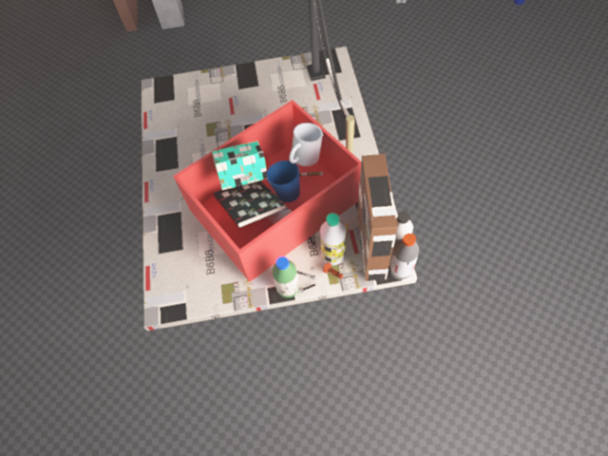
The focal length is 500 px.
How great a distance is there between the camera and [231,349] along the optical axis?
2.122 meters

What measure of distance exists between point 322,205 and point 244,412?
1088 mm

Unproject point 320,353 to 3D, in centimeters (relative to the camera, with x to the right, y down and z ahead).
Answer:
(6.9, 52.5, 209.1)

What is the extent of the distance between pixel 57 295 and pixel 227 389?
918mm

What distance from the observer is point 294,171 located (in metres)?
1.377

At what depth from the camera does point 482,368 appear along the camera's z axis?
2026 mm

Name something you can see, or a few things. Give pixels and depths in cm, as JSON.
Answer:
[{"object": "box", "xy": [375, 217], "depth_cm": 108.5}, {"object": "book", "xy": [249, 202], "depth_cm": 132.4}, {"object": "bottle", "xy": [332, 239], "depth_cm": 122.8}]

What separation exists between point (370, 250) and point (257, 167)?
1.224 ft

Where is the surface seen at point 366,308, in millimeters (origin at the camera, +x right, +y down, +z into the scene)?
(270, 349, 2176)

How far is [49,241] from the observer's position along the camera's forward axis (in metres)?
2.429

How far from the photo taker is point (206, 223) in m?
1.335

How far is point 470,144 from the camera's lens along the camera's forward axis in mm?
2571

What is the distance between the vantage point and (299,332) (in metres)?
2.139

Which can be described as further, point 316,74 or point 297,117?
point 316,74

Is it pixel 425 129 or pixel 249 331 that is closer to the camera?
pixel 249 331

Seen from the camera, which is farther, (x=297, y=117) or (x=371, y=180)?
(x=297, y=117)

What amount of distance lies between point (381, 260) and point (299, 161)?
0.362 m

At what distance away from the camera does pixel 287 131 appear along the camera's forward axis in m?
1.495
